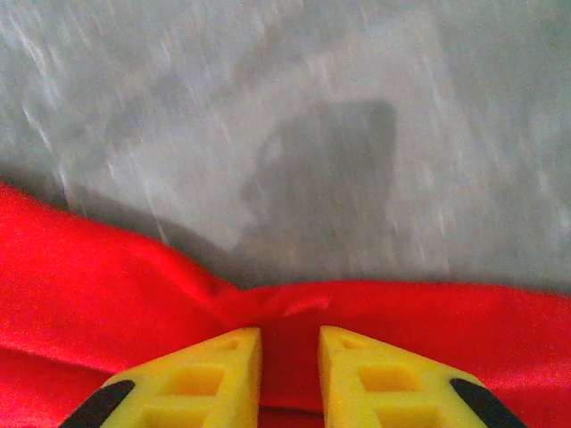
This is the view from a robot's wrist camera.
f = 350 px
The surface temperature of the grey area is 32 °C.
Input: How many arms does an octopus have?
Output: An octopus has eight arms.
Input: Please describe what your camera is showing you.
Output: Two yellow gripper fingers with openings in them reach in from the bottom edge, over a red cloth. Beyond the cloth is a grey, slightly shiny surface with a dark shadow and some pale streaks.
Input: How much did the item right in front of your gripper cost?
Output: Can't tell from a photo.
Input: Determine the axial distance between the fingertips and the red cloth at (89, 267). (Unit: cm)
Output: 0.8
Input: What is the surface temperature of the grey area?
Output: The grey area's surface temperature is 32 °C.
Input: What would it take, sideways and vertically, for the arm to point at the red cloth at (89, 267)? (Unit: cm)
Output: left by 5.3 and up by 1.9
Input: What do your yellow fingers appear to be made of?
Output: Probably plastic or rubber.
